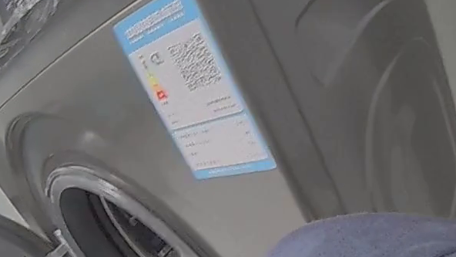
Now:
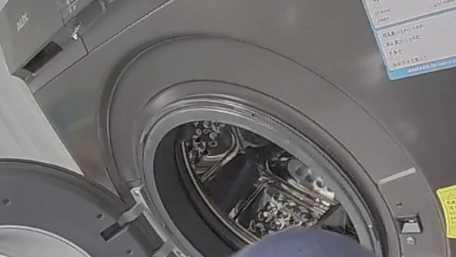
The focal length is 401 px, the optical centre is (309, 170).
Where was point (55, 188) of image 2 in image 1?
out of view
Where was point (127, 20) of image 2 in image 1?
[5, 96]
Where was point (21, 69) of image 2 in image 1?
out of view
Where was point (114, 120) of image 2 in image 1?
[26, 172]
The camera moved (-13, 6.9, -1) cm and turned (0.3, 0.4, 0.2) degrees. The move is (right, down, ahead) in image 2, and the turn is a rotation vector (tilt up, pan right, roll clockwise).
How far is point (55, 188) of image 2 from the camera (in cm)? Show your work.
In image 1: out of view, so can't triangulate
Estimated depth ≈ 47.1 cm
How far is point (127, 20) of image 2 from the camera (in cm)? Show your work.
In image 1: (5, 96)
Lens distortion: too large to triangulate
Estimated depth ≈ 33.8 cm
